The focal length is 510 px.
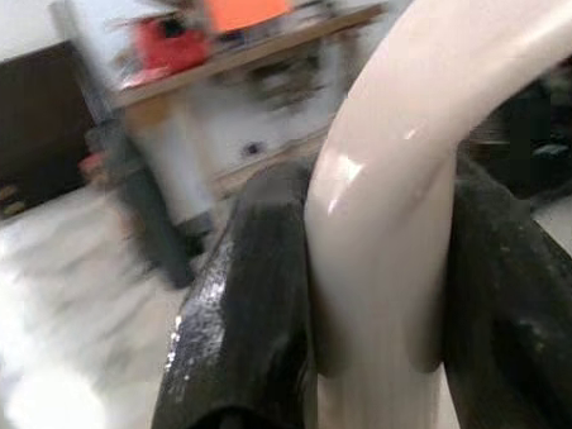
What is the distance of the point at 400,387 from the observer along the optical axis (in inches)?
3.08

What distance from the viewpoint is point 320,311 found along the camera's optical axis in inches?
2.80

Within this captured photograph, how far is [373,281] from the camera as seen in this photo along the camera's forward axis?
65mm

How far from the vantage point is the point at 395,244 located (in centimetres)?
6.2

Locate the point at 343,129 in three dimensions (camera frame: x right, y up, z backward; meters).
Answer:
(0.008, 0.011, -0.066)

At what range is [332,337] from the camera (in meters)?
0.073

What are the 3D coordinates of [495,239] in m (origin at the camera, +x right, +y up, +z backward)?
(0.025, -0.003, -0.060)

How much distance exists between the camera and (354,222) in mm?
62

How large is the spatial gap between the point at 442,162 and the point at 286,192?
22 mm

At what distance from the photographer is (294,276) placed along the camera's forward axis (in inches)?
2.38

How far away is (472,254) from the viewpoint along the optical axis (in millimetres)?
61

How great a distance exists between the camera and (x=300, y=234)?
6.6 cm

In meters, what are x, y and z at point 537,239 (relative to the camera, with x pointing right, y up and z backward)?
(0.031, -0.003, -0.061)
